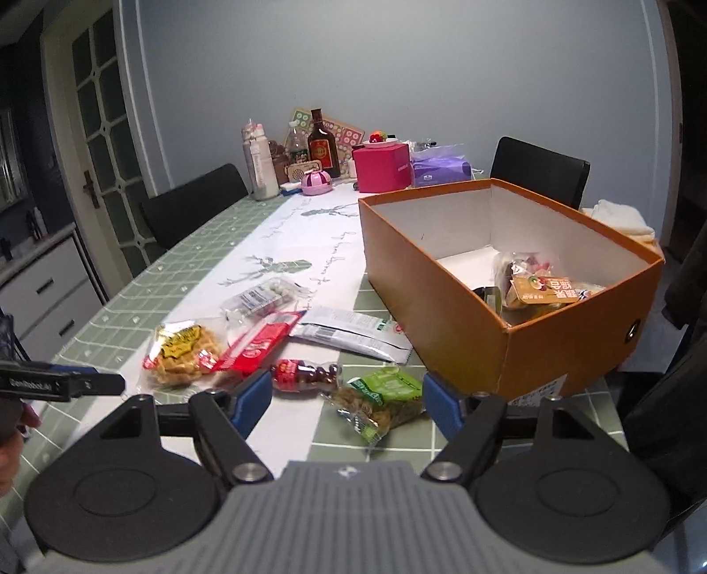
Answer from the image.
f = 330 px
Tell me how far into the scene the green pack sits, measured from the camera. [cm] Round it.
25 cm
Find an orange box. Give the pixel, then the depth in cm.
<570, 353>, 20 cm
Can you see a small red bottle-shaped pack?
Yes
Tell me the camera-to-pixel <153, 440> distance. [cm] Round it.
6 cm
